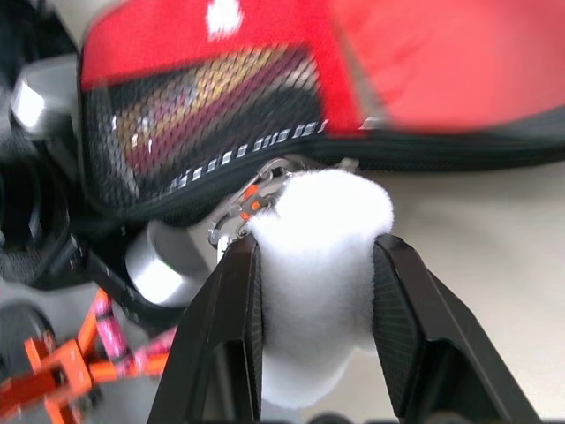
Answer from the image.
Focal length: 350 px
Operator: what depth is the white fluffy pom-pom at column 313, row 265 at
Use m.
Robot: about 0.081 m
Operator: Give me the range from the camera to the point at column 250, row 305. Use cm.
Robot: about 6.8 cm
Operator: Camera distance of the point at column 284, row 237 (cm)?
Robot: about 8.2 cm
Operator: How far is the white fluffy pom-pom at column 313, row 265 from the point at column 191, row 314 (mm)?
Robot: about 30 mm
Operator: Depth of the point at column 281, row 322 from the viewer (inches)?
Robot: about 3.3 in
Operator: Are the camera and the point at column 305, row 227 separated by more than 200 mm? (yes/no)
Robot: no
